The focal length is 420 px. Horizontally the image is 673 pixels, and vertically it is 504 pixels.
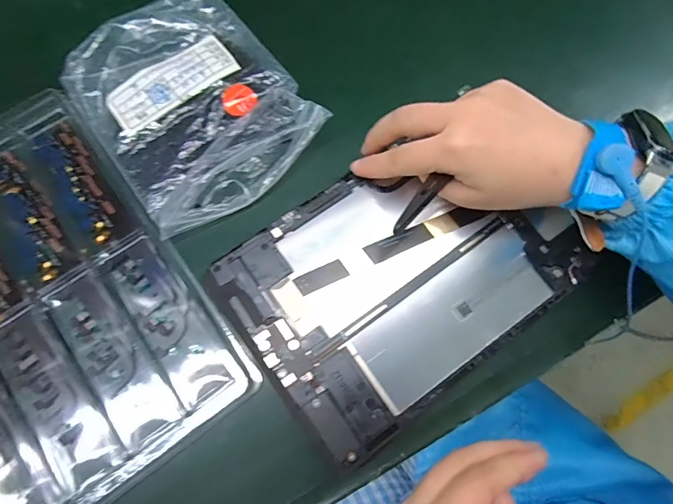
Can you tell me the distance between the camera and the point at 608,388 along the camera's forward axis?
0.980 meters

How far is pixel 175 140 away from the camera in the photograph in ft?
1.024

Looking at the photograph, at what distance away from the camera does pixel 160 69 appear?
1.035ft

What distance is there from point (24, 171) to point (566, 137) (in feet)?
1.201

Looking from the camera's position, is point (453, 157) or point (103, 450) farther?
point (103, 450)

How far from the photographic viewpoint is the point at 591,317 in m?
0.291

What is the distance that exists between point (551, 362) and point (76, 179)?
0.366 meters

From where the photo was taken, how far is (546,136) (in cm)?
22.5

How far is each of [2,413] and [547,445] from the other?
1.420ft

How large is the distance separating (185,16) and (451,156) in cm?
24.3

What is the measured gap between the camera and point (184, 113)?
12.38 inches

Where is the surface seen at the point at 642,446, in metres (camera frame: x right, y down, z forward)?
(0.696, 0.442, 0.954)

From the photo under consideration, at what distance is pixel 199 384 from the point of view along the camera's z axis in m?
0.268

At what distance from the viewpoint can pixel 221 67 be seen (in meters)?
0.319

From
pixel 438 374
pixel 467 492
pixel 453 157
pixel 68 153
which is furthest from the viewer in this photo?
pixel 68 153

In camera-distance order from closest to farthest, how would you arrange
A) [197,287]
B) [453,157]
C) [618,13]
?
[453,157]
[197,287]
[618,13]

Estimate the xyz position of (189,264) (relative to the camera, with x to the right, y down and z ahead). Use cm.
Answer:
(-10.2, 0.9, 29.1)

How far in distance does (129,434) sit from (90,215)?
15.3cm

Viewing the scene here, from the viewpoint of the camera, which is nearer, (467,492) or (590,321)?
(467,492)

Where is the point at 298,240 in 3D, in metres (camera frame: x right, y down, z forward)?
(-0.025, -0.008, 0.277)

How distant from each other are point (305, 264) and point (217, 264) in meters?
0.057

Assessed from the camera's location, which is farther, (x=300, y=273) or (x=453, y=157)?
(x=300, y=273)

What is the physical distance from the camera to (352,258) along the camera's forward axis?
0.889ft
